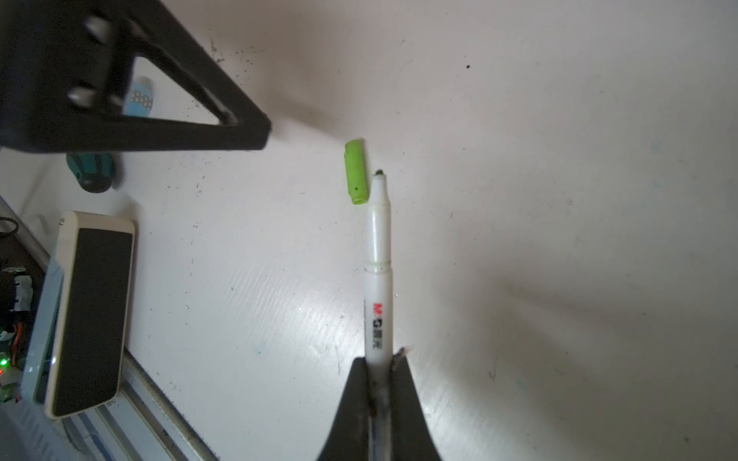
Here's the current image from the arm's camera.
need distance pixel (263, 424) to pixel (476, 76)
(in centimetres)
26.9 centimetres

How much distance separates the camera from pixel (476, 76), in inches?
6.8 inches

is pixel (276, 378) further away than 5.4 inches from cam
Yep

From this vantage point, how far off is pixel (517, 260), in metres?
0.149 metres

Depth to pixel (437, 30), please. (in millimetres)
188 millimetres

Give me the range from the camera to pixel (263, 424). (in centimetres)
18.2 centimetres

